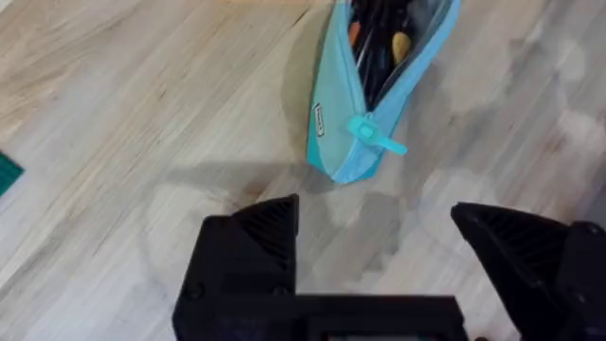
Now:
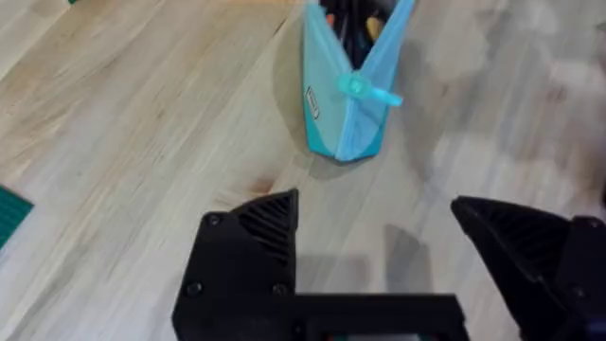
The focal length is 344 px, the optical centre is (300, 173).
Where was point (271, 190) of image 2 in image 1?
[264, 194]
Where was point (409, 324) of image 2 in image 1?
on the gripper
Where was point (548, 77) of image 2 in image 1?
[554, 125]
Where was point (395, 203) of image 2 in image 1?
[376, 226]
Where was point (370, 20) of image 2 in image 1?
[398, 37]
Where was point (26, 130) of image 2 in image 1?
[18, 86]
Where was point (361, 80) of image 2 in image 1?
[372, 127]
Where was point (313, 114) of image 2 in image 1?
[318, 131]
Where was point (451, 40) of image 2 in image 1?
[472, 66]
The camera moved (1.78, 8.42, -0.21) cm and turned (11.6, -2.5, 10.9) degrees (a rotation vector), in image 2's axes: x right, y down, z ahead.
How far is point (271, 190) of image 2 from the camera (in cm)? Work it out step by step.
Same point in image 1: (264, 194)
Lens distortion: small
Corrected for the turn = (264, 194) rotated by (-11.6, 2.5, -10.9) degrees = (290, 270)
Parallax in y = 270 - 190 = 80 px
Pixels from centre = 270 - 173 = 97 px
Depth = (focal length * move down - pixels from centre * move ahead) / parallax = (344 * 8.42 - 97 * (-0.21)) / 80 = (2896.48 - (-20.37)) / 80 = 2916.85 / 80 = 36.5 cm
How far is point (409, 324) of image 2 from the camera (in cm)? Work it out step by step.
Same point in image 1: it moves with the camera, so can't triangulate
Depth by eye ~ 10.4 cm
